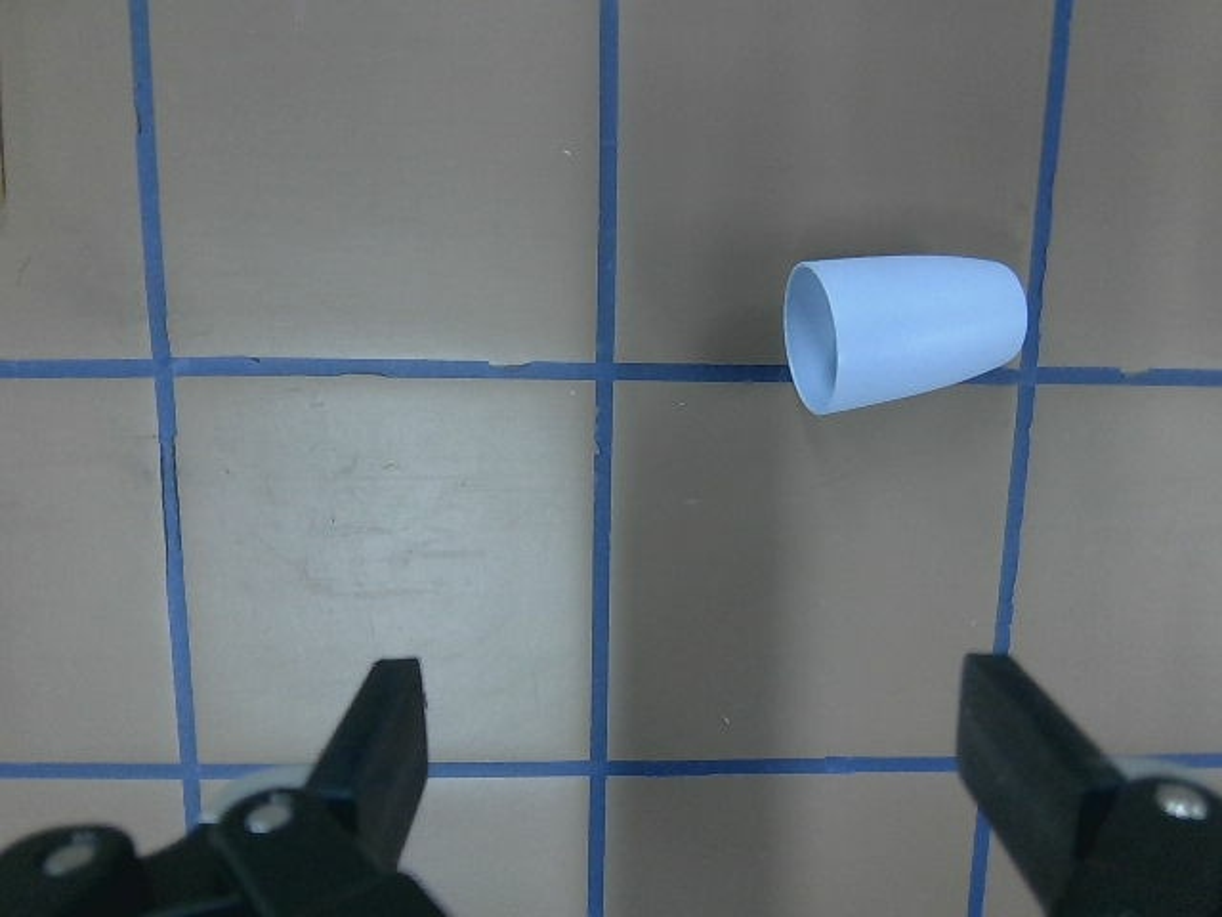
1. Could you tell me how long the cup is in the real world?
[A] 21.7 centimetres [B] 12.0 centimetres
B
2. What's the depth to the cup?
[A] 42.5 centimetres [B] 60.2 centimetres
A
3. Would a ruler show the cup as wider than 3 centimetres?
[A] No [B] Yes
B
